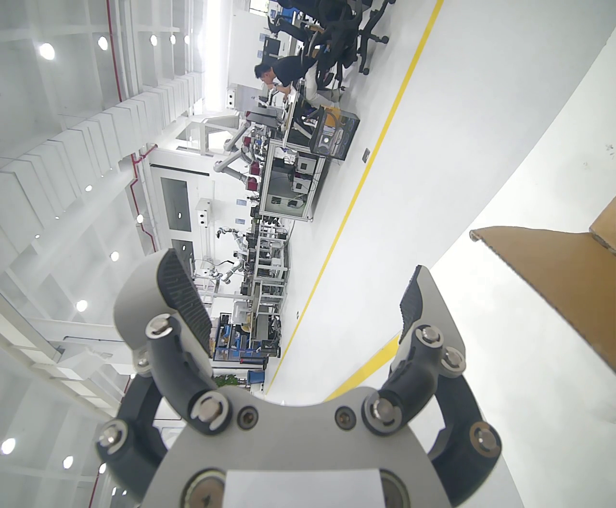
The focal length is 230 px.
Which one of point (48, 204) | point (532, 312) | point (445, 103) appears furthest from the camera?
point (48, 204)

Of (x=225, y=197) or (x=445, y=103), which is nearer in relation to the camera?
(x=445, y=103)

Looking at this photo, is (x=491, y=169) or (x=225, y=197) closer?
(x=491, y=169)

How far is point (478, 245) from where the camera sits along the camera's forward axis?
40.6 centimetres

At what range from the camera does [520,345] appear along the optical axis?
0.32 m

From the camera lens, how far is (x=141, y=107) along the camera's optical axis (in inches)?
209.43

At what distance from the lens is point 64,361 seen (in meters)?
4.89

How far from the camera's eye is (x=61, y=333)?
486.3cm

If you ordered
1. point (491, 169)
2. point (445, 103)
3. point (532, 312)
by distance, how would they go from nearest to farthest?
point (532, 312)
point (491, 169)
point (445, 103)

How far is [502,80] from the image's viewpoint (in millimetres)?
960

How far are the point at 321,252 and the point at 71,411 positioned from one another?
8.02m

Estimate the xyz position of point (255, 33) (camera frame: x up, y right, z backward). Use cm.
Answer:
(693.4, -140.3, -676.4)

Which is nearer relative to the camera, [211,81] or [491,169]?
[491,169]

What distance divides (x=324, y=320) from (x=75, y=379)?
656.2cm

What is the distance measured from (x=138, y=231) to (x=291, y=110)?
7.50 metres

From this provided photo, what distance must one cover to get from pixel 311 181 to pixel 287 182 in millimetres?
485

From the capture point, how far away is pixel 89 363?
5.30m

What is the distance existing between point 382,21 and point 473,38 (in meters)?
1.54

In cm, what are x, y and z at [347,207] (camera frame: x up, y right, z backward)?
(54.4, 51.3, -251.4)

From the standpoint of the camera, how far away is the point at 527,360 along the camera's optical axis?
11.99 inches

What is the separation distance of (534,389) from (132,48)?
8525 mm

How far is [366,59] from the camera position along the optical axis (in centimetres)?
241.4

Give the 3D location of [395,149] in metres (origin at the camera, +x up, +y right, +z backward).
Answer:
(0.830, 0.733, -1.759)
